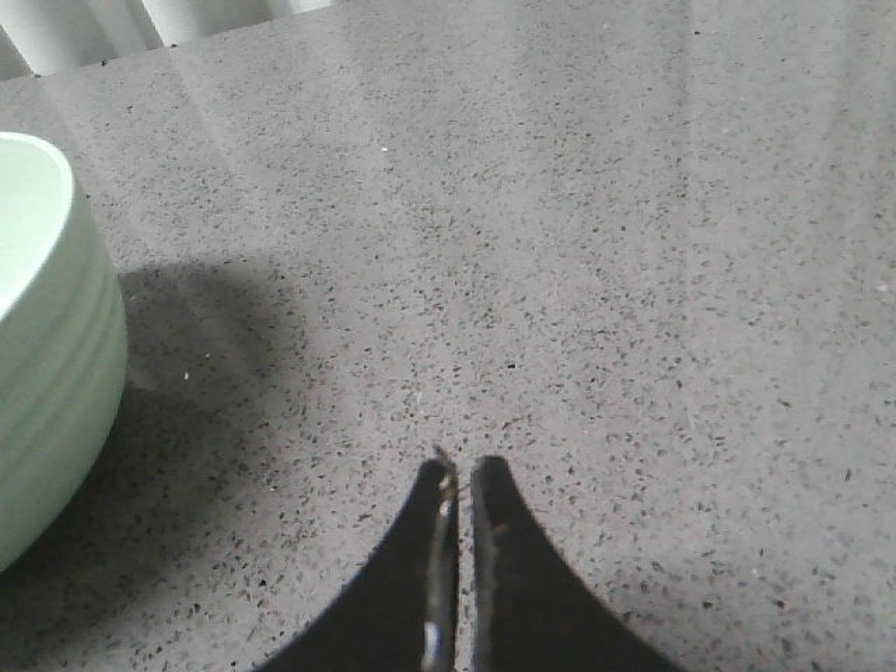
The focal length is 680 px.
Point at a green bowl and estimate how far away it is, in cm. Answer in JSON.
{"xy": [63, 342], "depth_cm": 18.9}
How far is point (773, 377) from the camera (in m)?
0.223
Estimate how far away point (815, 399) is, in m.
0.214
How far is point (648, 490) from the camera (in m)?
0.204
